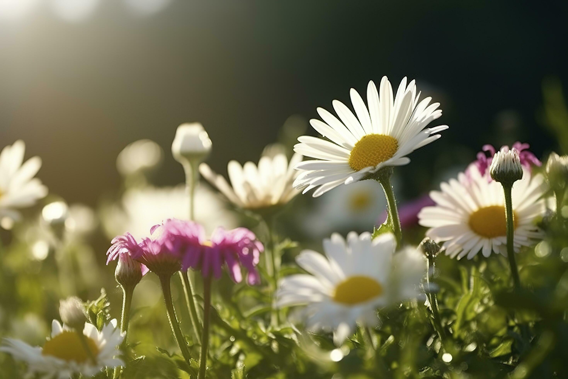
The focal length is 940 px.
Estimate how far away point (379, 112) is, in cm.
28.7
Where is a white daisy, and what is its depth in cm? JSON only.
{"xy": [366, 136], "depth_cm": 28.6}
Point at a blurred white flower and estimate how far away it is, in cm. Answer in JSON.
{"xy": [352, 282], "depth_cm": 22.9}
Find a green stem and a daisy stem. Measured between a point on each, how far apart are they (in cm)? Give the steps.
Green stem: at (274, 269), depth ≈ 29.8 cm
Daisy stem: at (185, 274), depth ≈ 26.2 cm
Difference across the image ≈ 2.4 cm
Depth difference = 29.8 − 26.2 = 3.6 cm
Straight-line distance = √(difference across the image² + depth difference²) = √(2.4² + 3.6²) = 4.3 cm
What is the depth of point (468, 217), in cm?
28.7
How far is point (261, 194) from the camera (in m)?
0.331
